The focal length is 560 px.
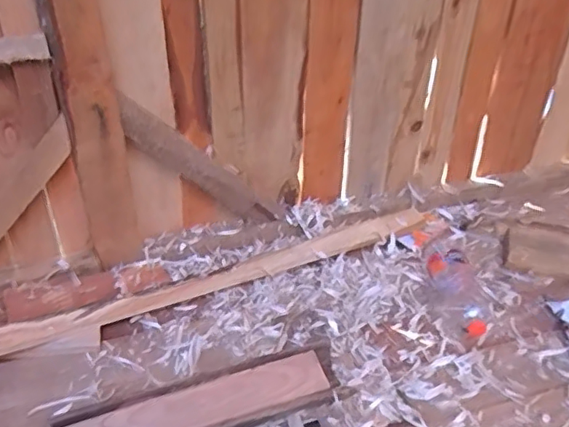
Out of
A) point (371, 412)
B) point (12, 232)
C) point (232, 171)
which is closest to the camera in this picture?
point (371, 412)

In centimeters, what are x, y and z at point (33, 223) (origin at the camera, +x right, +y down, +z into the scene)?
(-45.1, 1.7, 94.5)

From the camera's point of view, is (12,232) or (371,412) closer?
(371,412)

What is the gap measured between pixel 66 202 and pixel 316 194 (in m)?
0.51

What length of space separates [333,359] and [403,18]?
597 millimetres

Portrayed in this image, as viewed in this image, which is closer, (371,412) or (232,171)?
(371,412)

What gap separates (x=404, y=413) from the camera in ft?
2.79

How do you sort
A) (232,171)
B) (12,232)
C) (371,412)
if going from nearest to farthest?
1. (371,412)
2. (12,232)
3. (232,171)

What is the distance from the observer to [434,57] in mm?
1143

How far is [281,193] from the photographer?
116.8 cm

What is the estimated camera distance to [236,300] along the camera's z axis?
3.274ft

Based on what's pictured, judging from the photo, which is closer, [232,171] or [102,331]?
[102,331]

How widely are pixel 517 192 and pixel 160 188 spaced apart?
30.62 inches

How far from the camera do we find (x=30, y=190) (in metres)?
0.89

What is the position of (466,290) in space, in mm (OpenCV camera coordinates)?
(299, 137, 1042)

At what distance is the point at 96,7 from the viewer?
2.580 ft

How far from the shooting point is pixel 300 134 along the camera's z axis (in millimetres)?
1096

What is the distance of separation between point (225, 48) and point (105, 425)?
622 millimetres

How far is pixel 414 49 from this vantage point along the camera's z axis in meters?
1.10

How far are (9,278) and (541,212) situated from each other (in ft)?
3.58

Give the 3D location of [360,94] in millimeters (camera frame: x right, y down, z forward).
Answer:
(130, -216, 1113)

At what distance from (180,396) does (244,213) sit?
43.7 cm

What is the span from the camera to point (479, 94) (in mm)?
1236
